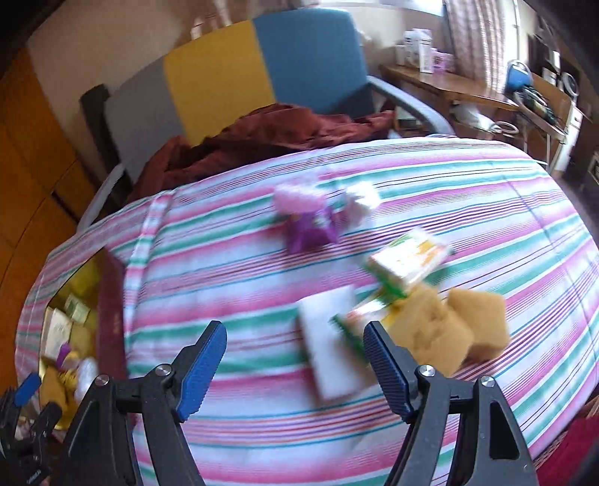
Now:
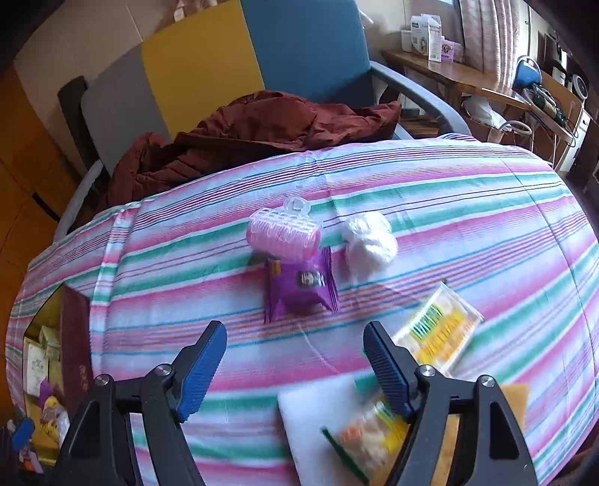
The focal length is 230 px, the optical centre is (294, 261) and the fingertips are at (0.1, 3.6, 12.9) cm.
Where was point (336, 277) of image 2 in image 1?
[338, 227]
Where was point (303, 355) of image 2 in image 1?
[316, 278]
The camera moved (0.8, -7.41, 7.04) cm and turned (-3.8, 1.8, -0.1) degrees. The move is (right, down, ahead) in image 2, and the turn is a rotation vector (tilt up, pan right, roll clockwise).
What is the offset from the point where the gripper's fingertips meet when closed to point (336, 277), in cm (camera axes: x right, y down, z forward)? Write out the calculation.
Match in image 1: (338, 227)
Lens distortion: small
With the camera's turn undone = (338, 227) rotated by (3.8, -1.8, 0.1) degrees = (331, 212)
Shift in y = 212 - 277 = -65 px
Pixels from centre = 212 - 261 = -49 px
Depth = (focal length × move down - pixels from centre × move ahead) / shift = (230 × (-7.41) - (-49) × 7.04) / (-65) = (-1704.3 - (-344.96)) / (-65) = -1359.34 / (-65) = 20.9 cm
Right of the camera = (x - centre x) × depth / focal length = (336 - 294) × 20.9 / 230 = 3.8 cm
Down from the camera = (y - centre y) × depth / focal length = (277 - 261) × 20.9 / 230 = 1.5 cm
Offset = (right, down, depth) - fingertips = (3.8, 1.5, 20.9) - (0.1, 3.6, 12.9) = (3.7, -2.1, 8.0) cm
Would closing now pinch that exact spot? no
